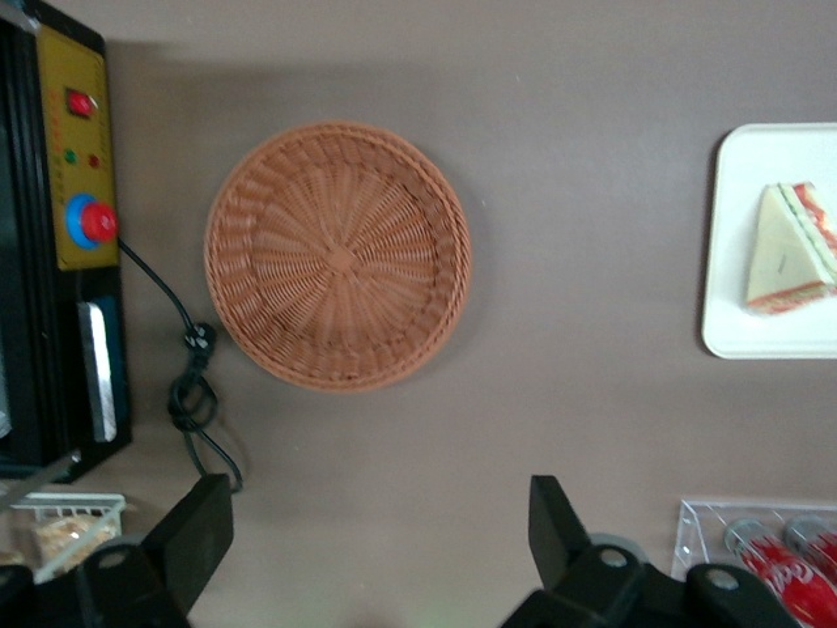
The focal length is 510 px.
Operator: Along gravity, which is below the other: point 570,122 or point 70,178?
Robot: Point 570,122
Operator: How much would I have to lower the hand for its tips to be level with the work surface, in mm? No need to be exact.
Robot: About 455 mm
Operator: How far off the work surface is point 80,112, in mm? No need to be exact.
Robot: About 67 mm
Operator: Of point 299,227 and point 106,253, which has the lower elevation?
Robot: Point 299,227
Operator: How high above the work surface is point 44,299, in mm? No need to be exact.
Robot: About 140 mm
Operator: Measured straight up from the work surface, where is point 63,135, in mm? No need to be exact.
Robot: About 94 mm
